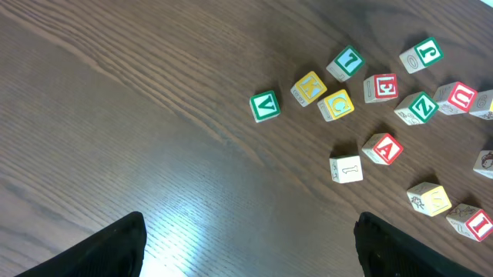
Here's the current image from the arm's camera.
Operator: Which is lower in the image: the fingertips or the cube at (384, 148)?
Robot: The fingertips.
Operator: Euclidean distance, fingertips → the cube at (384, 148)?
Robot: 27.0cm.
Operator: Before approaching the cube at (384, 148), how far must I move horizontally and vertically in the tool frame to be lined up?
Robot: 16.7cm to the right, then 7.3cm down.
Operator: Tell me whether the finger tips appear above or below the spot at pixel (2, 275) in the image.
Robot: Above.
